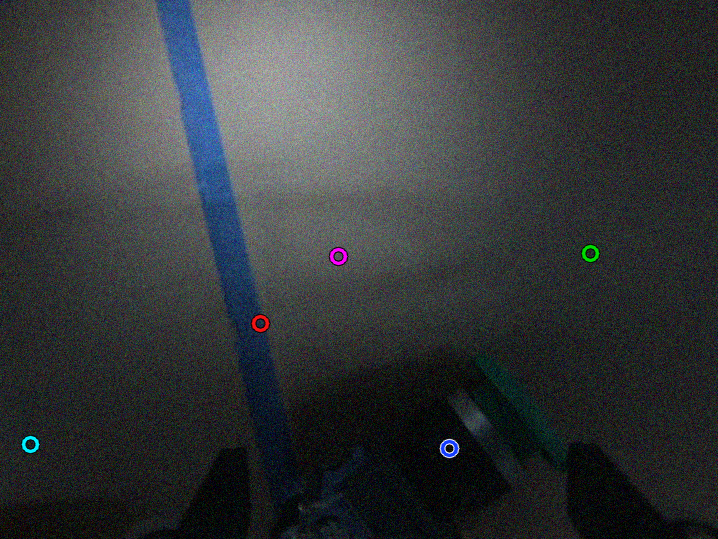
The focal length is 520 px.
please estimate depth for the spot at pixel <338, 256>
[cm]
16.4 centimeters.
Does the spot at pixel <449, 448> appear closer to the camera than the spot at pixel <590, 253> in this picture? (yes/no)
Yes.
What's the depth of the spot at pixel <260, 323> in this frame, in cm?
16.1 centimeters.
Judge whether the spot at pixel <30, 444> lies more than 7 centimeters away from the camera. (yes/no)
Yes.
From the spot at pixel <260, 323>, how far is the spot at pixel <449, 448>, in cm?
6.7 centimeters.
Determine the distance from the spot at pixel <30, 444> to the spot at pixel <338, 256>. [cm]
10.7 centimeters.
